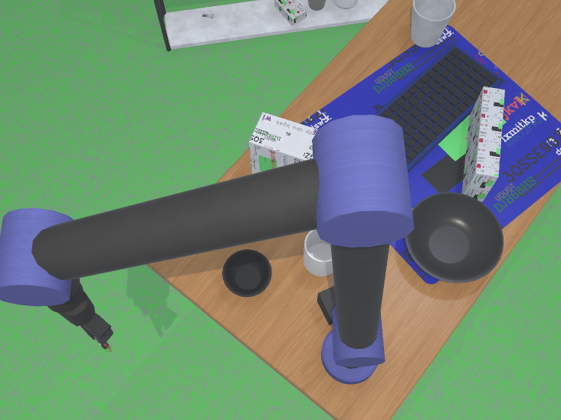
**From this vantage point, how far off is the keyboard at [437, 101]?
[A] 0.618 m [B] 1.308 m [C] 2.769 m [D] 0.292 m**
B

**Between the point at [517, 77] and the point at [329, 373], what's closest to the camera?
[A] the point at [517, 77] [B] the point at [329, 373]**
B

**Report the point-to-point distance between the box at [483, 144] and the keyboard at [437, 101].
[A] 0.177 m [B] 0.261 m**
A

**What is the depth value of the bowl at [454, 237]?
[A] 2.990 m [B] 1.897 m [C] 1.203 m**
C

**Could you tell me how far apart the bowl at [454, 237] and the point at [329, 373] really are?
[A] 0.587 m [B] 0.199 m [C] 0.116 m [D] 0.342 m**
D

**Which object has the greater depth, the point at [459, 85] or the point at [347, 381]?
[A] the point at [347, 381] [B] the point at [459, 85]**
B

